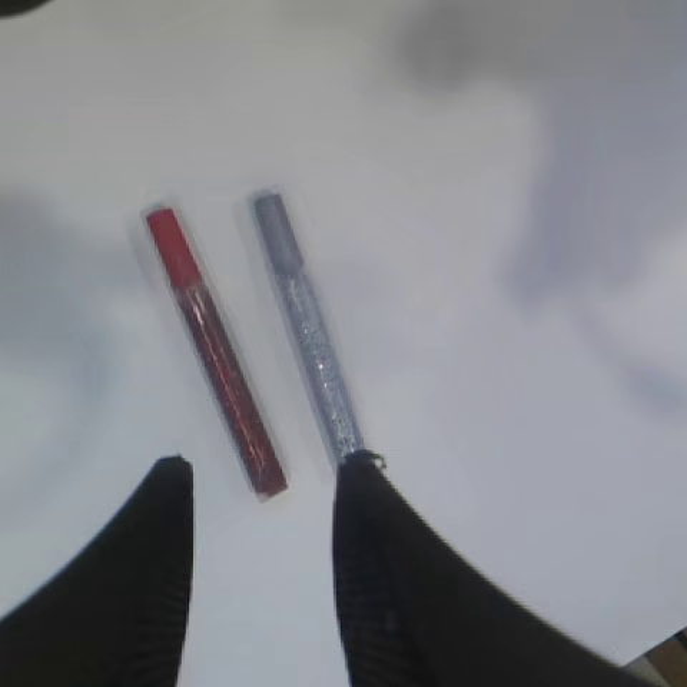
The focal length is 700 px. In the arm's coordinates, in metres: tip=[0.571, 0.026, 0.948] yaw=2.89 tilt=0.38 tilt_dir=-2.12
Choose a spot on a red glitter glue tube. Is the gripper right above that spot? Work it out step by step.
Red glitter glue tube: pixel (189, 289)
Spot straight below the gripper: (211, 391)
Error right in the image ~ -0.009 m
Error up in the image ~ 0.043 m
Image right, in the arm's axes = (cos(yaw), sin(yaw)) = (cos(2.89), sin(2.89)) = (-0.969, 0.249)
Image up, in the arm's axes = (-sin(yaw), cos(yaw)) = (-0.249, -0.969)
Move = error right * image right + error up * image up = -0.009 * (-0.969, 0.249) + 0.043 * (-0.249, -0.969) = (-0.002, -0.044) m
Goal = tip + move = (0.571, 0.026) + (-0.002, -0.044) = (0.569, -0.018) m
Length of the move = sqrt((-0.002)**2 + (-0.044)**2) = 0.044 m
Lined up (within 0.02 m)? 0.044 >= 0.02, so no
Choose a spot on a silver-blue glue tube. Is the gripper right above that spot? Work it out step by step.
Silver-blue glue tube: pixel (329, 394)
Spot straight below the gripper: (211, 391)
Error right in the image ~ 0.052 m
Error up in the image ~ -0.002 m
Image right, in the arm's axes = (cos(yaw), sin(yaw)) = (cos(2.89), sin(2.89)) = (-0.969, 0.249)
Image up, in the arm's axes = (-sin(yaw), cos(yaw)) = (-0.249, -0.969)
Move = error right * image right + error up * image up = 0.052 * (-0.969, 0.249) + (-0.002) * (-0.249, -0.969) = (-0.050, 0.015) m
Goal = tip + move = (0.571, 0.026) + (-0.050, 0.015) = (0.521, 0.041) m
Length of the move = sqrt((-0.050)**2 + 0.015**2) = 0.052 m
Lined up (within 0.02 m)? 0.052 >= 0.02, so no
